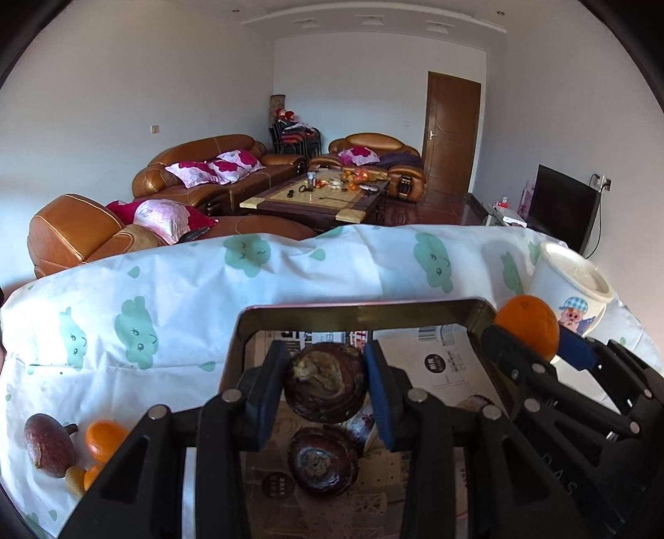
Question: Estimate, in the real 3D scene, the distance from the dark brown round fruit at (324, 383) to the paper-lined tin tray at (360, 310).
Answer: approximately 0.09 meters

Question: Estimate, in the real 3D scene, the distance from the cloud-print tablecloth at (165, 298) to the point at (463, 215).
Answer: approximately 3.64 meters

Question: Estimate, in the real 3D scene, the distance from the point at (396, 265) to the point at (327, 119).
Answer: approximately 4.33 meters

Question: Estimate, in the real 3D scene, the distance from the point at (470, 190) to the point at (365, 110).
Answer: approximately 2.20 meters

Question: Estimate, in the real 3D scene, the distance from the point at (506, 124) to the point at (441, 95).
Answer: approximately 1.32 meters

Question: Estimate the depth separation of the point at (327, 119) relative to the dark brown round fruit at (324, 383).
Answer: approximately 3.50 meters

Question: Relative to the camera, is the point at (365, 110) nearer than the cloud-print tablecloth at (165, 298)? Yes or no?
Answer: no

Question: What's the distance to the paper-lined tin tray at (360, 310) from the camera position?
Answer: approximately 0.18 meters

